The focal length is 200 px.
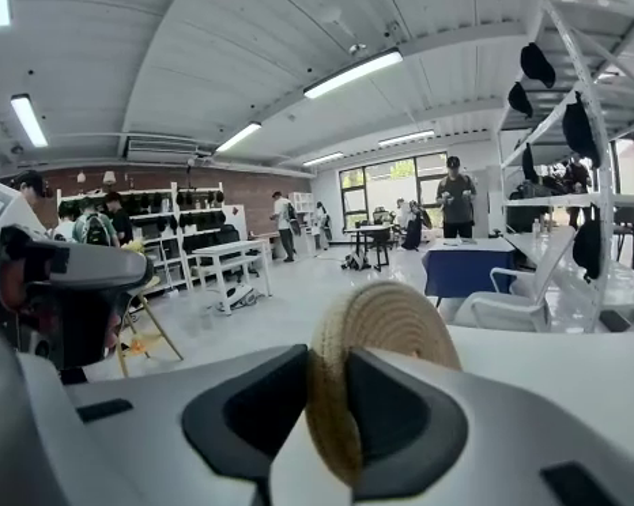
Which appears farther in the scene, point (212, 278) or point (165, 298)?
point (212, 278)

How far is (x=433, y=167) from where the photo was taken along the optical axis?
4487 millimetres

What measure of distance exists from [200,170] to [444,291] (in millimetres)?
5194

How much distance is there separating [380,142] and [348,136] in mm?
693

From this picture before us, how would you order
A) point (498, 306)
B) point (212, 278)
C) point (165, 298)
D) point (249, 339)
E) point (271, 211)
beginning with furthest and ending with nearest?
point (271, 211)
point (212, 278)
point (165, 298)
point (249, 339)
point (498, 306)

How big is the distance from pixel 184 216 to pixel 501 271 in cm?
466.5

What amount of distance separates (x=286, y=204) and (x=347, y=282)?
7.945 feet

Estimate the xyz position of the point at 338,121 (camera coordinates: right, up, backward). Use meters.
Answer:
(0.394, 2.580, -3.597)

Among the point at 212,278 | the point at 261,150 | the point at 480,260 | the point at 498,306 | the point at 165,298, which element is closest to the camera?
the point at 498,306

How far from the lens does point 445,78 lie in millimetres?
2058

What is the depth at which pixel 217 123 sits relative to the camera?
10.128ft

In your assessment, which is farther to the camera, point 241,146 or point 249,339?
point 241,146

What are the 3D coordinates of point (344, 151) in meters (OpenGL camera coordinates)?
(0.712, 2.651, -4.987)

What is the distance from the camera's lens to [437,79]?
2.125 meters

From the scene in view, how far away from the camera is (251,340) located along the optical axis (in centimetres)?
179.9

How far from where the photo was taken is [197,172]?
4.233 metres

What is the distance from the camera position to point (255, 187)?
5.383 metres

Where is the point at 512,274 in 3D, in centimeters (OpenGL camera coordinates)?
(131.4, -15.3, -105.5)

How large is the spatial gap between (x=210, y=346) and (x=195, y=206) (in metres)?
3.174

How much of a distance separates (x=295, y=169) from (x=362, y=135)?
7.775 ft

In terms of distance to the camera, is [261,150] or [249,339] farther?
[261,150]

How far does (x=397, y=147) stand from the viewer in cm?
469.0

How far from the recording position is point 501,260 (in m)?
1.215
